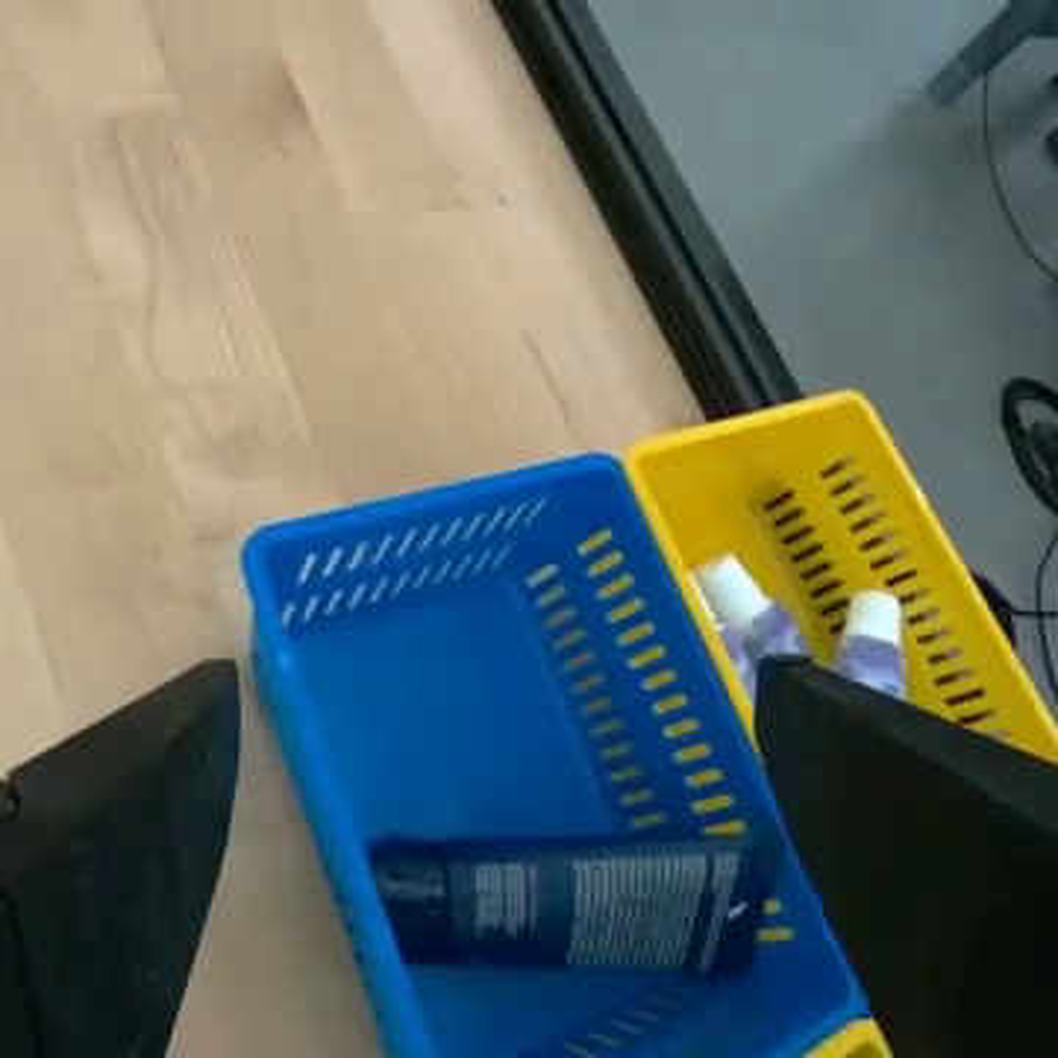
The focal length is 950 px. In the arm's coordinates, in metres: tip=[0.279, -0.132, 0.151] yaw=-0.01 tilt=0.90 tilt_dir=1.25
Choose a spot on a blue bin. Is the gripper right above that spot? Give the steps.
Blue bin: pixel (459, 692)
Where the gripper would land: (226, 873)
Gap right in the image ≈ 0.062 m
Gap up in the image ≈ 0.054 m
Image right, in the arm's axes = (cos(yaw), sin(yaw)) = (cos(-0.01), sin(-0.01)) = (1.000, -0.010)
Image up, in the arm's axes = (-sin(yaw), cos(yaw)) = (0.010, 1.000)
Move = gap right * image right + gap up * image up = 0.062 * (1.000, -0.010) + 0.054 * (0.010, 1.000) = (0.063, 0.053) m
Target = tip + move = (0.279, -0.132) + (0.063, 0.053) = (0.342, -0.079) m
Distance to move = sqrt(0.063^2 + 0.053^2) = 0.082 m
Lined up (within 0.02 m)? 0.082 >= 0.02, so no
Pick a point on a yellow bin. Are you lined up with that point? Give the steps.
Yellow bin: pixel (930, 559)
Where the gripper would land: (226, 873)
Gap right in the image ≈ 0.206 m
Gap up in the image ≈ 0.099 m
Image right, in the arm's axes = (cos(yaw), sin(yaw)) = (cos(-0.01), sin(-0.01)) = (1.000, -0.010)
Image up, in the arm's axes = (-sin(yaw), cos(yaw)) = (0.010, 1.000)
Move = gap right * image right + gap up * image up = 0.206 * (1.000, -0.010) + 0.099 * (0.010, 1.000) = (0.207, 0.097) m
Target = tip + move = (0.279, -0.132) + (0.207, 0.097) = (0.486, -0.035) m
Distance to move = sqrt(0.207^2 + 0.097^2) = 0.229 m
Lined up (within 0.02 m)? 0.229 >= 0.02, so no
